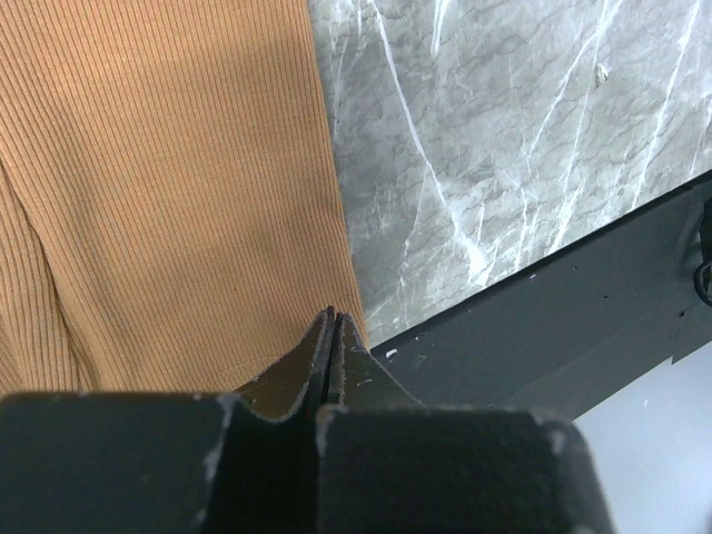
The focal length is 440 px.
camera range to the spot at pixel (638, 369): 27.4 cm.
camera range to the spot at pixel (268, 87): 13.1 cm.
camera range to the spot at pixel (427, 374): 20.5 cm.
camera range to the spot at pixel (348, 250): 16.4 cm.
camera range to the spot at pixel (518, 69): 16.6 cm.
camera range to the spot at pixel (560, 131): 18.5 cm.
